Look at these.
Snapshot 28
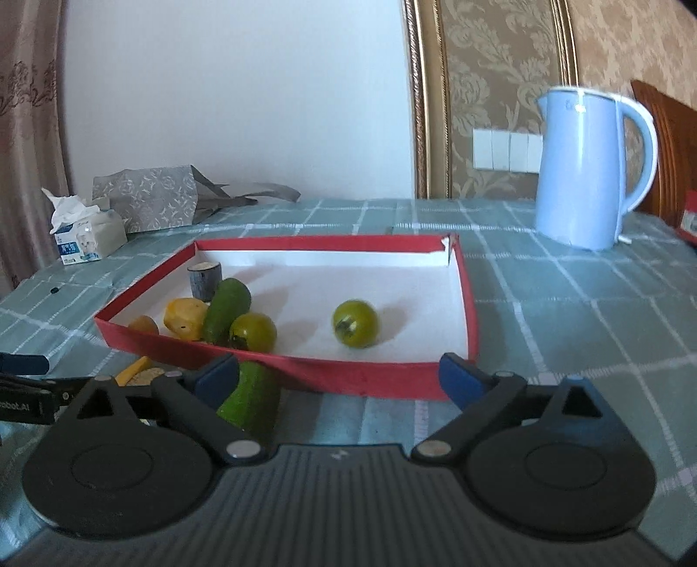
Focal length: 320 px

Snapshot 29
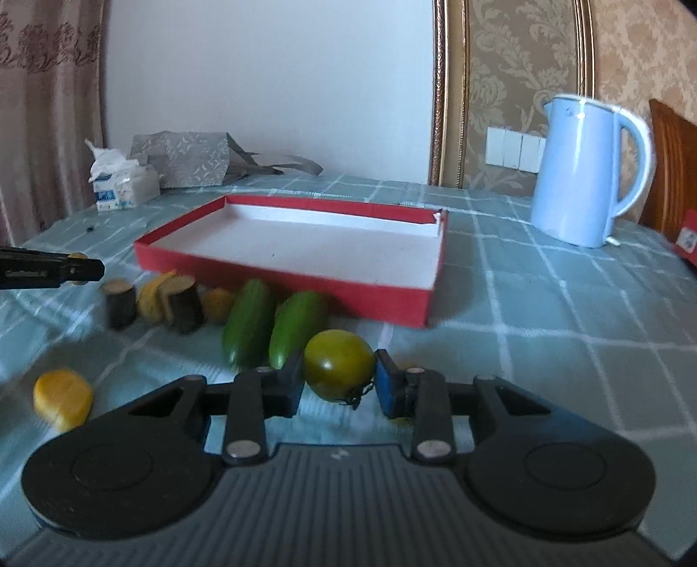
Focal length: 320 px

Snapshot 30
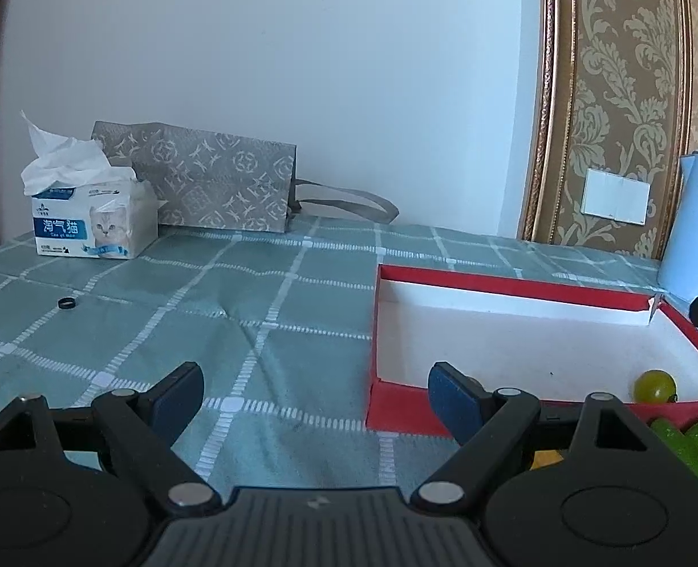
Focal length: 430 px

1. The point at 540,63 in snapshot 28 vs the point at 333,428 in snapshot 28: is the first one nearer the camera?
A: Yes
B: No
B
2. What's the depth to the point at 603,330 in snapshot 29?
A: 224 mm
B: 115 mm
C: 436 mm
A
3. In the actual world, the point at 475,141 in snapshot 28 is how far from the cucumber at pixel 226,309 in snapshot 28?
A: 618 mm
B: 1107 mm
A
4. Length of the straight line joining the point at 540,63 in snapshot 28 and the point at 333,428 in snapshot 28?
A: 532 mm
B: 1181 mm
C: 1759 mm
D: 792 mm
D
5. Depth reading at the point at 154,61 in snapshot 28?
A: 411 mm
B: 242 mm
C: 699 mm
C
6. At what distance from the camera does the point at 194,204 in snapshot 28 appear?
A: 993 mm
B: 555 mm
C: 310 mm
B
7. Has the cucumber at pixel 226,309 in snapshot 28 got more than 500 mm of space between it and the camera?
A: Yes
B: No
B
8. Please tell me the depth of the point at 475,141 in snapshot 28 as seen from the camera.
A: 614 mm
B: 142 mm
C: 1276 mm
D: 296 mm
A
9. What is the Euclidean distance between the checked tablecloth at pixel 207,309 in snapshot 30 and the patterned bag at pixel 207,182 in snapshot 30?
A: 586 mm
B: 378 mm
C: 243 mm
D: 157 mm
C
